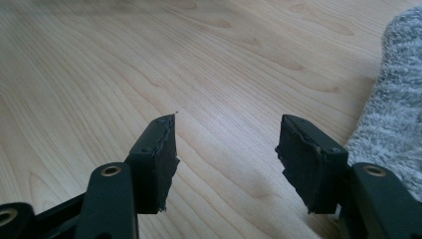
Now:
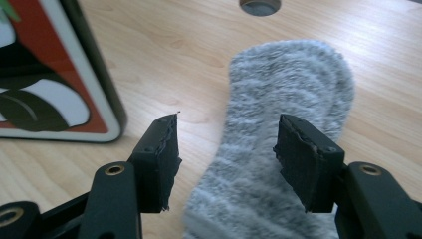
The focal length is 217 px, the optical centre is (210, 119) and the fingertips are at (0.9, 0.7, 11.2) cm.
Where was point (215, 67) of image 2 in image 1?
[343, 34]
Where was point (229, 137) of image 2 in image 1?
[381, 107]
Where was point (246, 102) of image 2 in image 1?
[415, 66]
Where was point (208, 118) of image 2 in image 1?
[337, 87]
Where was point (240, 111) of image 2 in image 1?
[404, 76]
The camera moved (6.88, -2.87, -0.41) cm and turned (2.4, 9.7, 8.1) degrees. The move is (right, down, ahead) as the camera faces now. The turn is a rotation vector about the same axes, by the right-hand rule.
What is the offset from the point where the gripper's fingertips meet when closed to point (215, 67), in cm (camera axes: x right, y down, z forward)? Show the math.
Match in image 1: (343, 34)
Lens distortion: small
Without the rotation = (343, 34) rotated by (-2.4, -9.7, -8.1) degrees = (284, 37)
Parallax in x = 284 − 215 = 69 px
Pixels from centre = 284 − 210 = 74 px
Depth = (focal length × move right − pixels from centre × move ahead) ÷ parallax = (217 × 6.88 − 74 × (-0.41)) ÷ 69 = (1492.96 − (-30.34)) ÷ 69 = 1523.3 ÷ 69 = 22.1 cm
Right of the camera = (x − centre x) × depth ÷ focal length = (215 − 210) × 22.1 ÷ 217 = 0.5 cm
Down from the camera = (y − centre y) × depth ÷ focal length = (67 − 119) × 22.1 ÷ 217 = -5.3 cm
Offset = (right, down, depth) − fingertips = (0.5, -5.3, 22.1) − (0.9, 0.7, 11.2) = (-0.4, -6.0, 10.9) cm
Between the fingers? no
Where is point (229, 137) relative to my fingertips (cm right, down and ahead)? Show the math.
Match in image 1: (381, 107)
Lens distortion: small
Without the rotation = (381, 107) rotated by (-2.4, -9.7, -8.1) degrees = (325, 98)
Parallax in x = 325 − 229 = 96 px
Pixels from centre = 325 − 210 = 115 px
Depth = (focal length × move right − pixels from centre × move ahead) ÷ parallax = (217 × 6.88 − 115 × (-0.41)) ÷ 96 = (1492.96 − (-47.15)) ÷ 96 = 1540.11 ÷ 96 = 16.0 cm
Right of the camera = (x − centre x) × depth ÷ focal length = (229 − 210) × 16.0 ÷ 217 = 1.4 cm
Down from the camera = (y − centre y) × depth ÷ focal length = (137 − 119) × 16.0 ÷ 217 = 1.3 cm
Offset = (right, down, depth) − fingertips = (1.4, 1.3, 16.0) − (0.9, 0.7, 11.2) = (0.5, 0.6, 4.8) cm
Between the fingers? no
